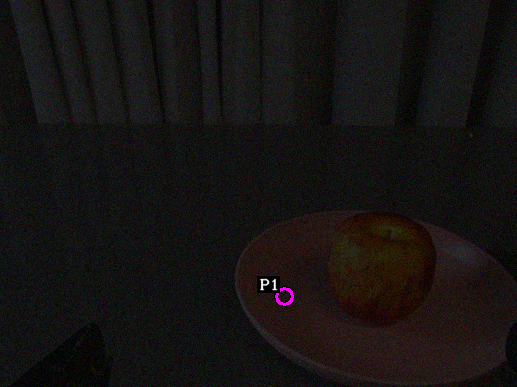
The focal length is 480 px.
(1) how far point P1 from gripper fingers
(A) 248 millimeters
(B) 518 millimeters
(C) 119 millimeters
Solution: (A)
